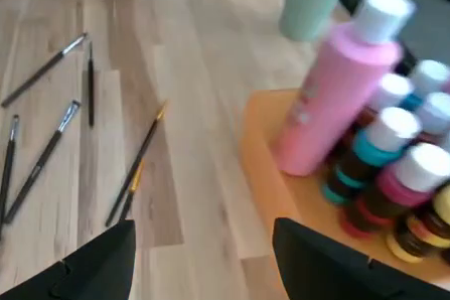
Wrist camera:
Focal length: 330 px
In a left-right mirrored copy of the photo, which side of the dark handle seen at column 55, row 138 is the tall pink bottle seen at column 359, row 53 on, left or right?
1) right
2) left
2) left
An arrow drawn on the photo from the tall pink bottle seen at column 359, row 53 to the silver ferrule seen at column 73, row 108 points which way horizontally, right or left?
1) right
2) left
2) left
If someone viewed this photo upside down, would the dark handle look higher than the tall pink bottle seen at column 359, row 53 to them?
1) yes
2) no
1) yes
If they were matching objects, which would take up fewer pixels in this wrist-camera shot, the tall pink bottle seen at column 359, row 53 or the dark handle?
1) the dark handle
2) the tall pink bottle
1) the dark handle
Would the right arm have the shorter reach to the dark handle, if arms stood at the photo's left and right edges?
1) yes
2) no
2) no
